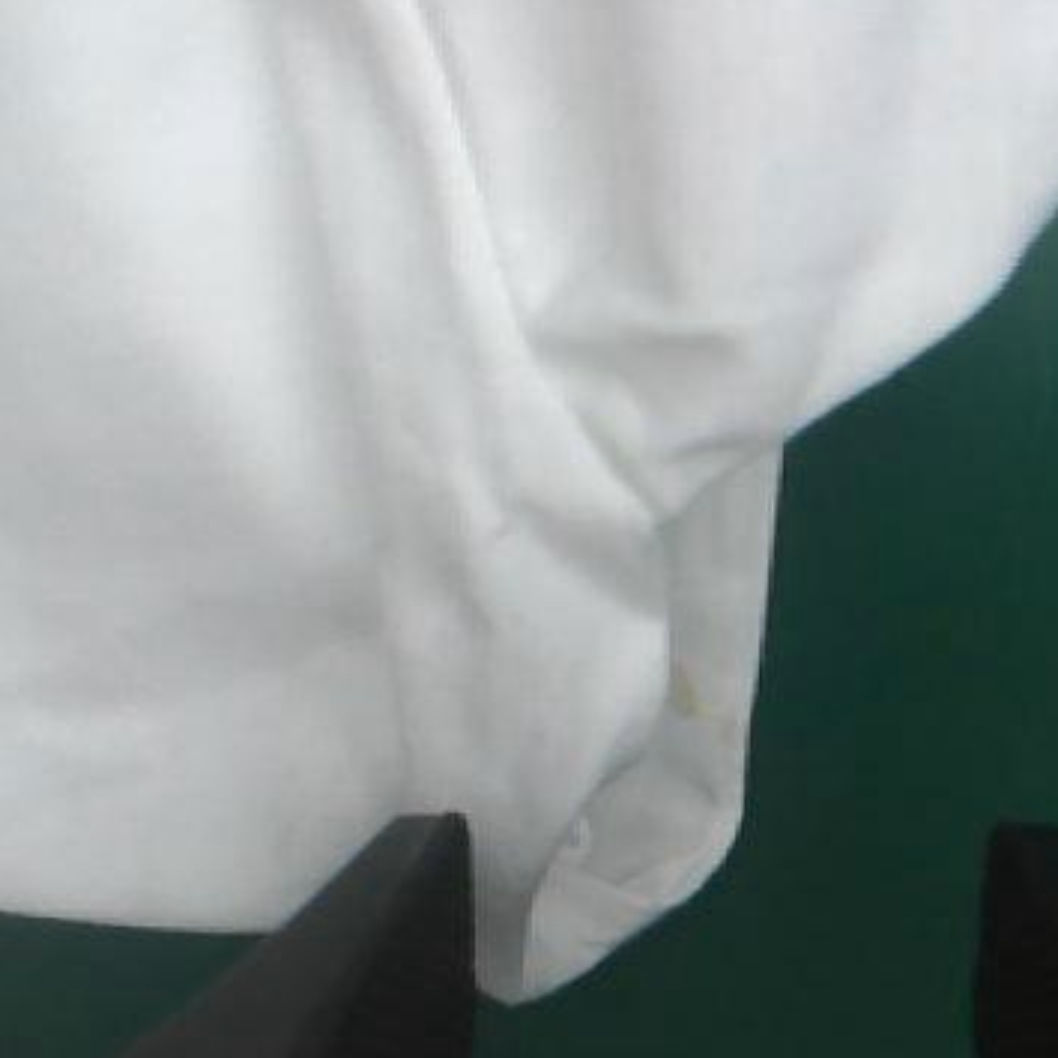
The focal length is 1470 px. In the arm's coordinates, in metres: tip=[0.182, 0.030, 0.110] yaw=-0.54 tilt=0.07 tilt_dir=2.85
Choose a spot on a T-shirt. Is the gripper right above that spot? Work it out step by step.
T-shirt: at (626, 859)
Where the gripper would land: (742, 731)
Error right in the image ~ -0.012 m
Error up in the image ~ -0.013 m
Image right, in the arm's axes = (cos(yaw), sin(yaw)) = (cos(-0.54), sin(-0.54)) = (0.858, -0.514)
Image up, in the arm's axes = (-sin(yaw), cos(yaw)) = (0.514, 0.858)
Move = error right * image right + error up * image up = -0.012 * (0.858, -0.514) + (-0.013) * (0.514, 0.858) = (-0.017, -0.005) m
Target = tip + move = (0.182, 0.030) + (-0.017, -0.005) = (0.165, 0.025) m
Distance to move = sqrt((-0.017)**2 + (-0.005)**2) = 0.018 m
Lined up (within 0.02 m)? 0.018 < 0.02, so yes
